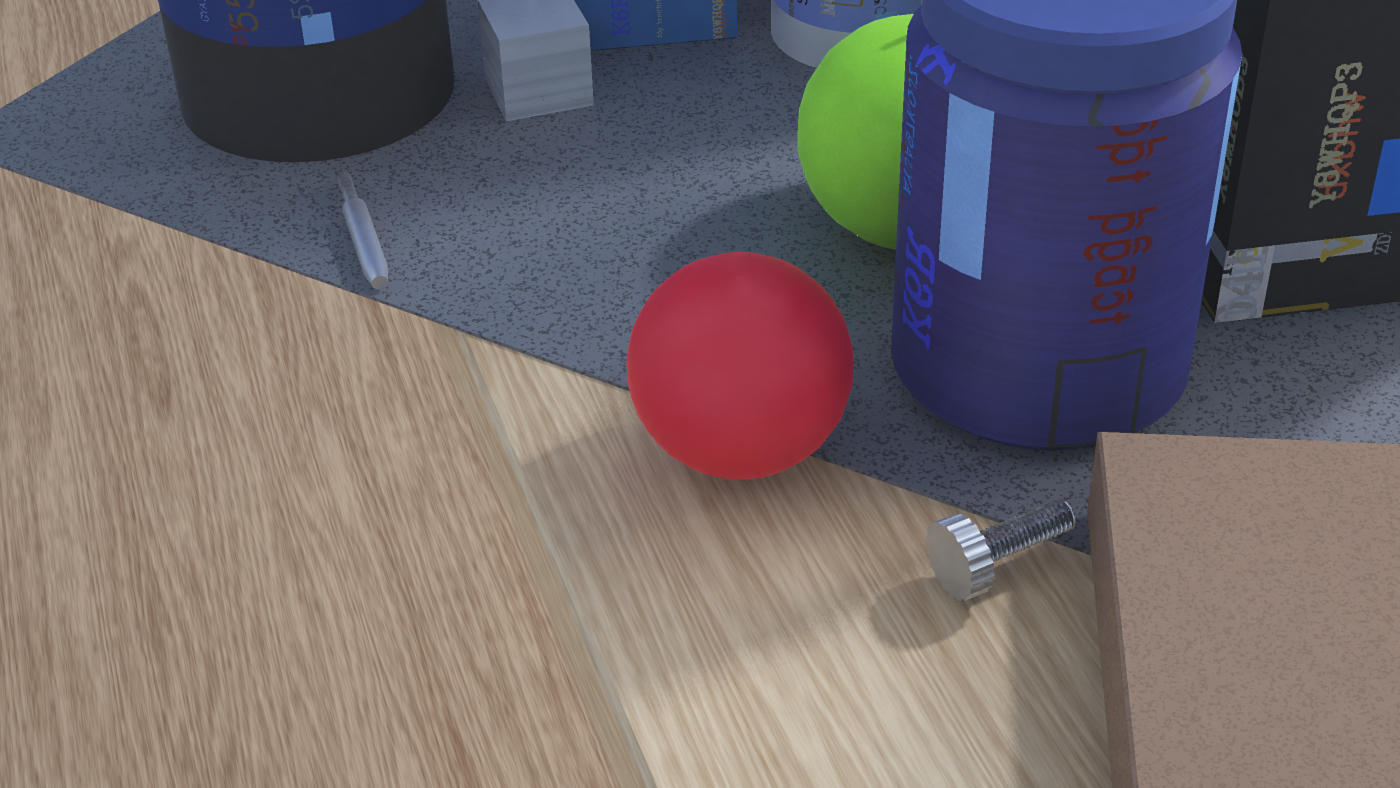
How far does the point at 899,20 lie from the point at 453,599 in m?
1.314

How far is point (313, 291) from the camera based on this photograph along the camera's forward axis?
2186mm

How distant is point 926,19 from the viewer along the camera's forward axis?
0.463 meters

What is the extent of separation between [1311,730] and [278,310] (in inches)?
73.08

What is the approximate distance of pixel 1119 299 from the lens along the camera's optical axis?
474 millimetres

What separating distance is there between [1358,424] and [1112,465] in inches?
3.51

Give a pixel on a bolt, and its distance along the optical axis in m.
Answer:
(978, 551), 0.456 m

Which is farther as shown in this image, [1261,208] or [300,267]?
[300,267]

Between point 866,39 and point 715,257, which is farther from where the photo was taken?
point 866,39

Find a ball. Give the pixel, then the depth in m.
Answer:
(740, 365), 0.465 m

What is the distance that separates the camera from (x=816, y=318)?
18.68 inches

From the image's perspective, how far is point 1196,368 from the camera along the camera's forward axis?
0.533 metres

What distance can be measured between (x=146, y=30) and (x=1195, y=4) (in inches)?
15.28

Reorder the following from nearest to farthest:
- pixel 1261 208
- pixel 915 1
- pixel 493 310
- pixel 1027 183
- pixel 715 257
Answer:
pixel 1027 183 → pixel 715 257 → pixel 1261 208 → pixel 493 310 → pixel 915 1

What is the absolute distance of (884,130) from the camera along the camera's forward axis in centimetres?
53.7

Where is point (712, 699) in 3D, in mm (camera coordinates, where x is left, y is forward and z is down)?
(-3, 446, 67)

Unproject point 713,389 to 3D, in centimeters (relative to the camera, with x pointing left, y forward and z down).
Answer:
(-0.3, 46.7, -0.1)

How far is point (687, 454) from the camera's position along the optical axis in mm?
481

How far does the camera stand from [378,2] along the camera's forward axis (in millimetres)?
601
